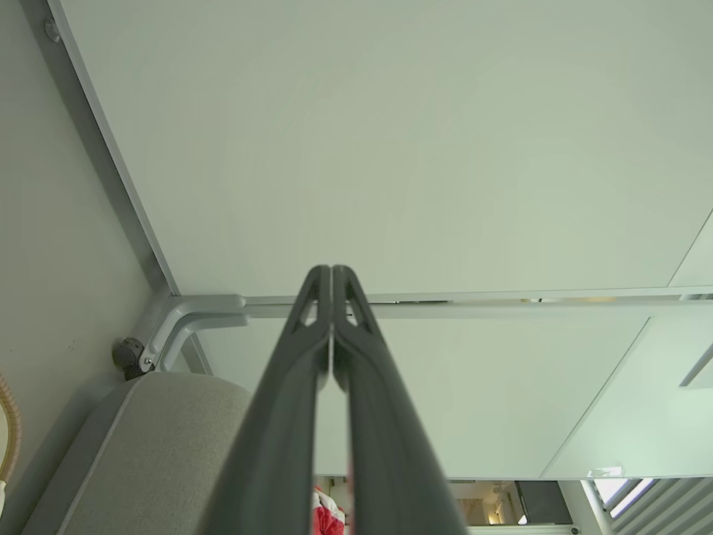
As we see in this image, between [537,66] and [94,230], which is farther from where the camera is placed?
[94,230]

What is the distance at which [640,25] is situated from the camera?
1.818 ft

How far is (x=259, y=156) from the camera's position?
0.669m

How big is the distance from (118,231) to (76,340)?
245 millimetres

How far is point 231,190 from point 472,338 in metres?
0.687

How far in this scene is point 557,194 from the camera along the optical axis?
73.9 cm

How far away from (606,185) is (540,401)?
28.11 inches

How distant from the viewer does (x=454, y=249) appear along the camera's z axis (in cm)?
82.1

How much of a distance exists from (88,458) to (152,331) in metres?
0.334

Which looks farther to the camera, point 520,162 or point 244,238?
point 244,238

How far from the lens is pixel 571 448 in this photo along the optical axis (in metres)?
1.368

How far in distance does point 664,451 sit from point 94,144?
1.952 meters

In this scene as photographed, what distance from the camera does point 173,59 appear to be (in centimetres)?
55.6

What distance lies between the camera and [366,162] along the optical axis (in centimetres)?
68.6

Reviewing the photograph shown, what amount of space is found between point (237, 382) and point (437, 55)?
38.66 inches

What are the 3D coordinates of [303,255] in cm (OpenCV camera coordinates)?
(-11.5, -2.5, 82.2)

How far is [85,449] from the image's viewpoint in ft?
1.823

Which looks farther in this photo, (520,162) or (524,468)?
(524,468)

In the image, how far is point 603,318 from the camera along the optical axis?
3.128 feet

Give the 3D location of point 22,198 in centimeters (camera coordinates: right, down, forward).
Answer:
(-51.0, -10.5, 52.3)

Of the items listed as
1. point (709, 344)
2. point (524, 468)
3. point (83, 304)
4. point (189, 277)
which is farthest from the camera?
point (524, 468)

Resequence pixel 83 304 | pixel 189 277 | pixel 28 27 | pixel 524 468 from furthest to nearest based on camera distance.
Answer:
pixel 524 468 > pixel 189 277 > pixel 83 304 > pixel 28 27

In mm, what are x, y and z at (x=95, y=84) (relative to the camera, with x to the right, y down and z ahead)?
(-428, -303, 571)
